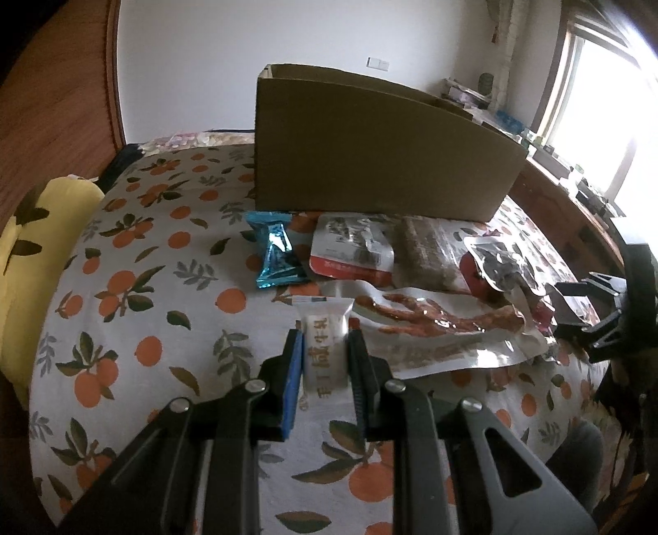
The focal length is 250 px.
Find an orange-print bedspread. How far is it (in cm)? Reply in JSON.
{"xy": [136, 288], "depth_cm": 15.0}
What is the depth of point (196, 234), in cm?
19.5
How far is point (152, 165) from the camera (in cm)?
26.9
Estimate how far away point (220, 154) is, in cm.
30.3
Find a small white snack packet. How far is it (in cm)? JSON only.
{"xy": [325, 346], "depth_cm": 11.2}
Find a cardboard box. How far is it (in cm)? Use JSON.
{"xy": [370, 152], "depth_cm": 19.6}
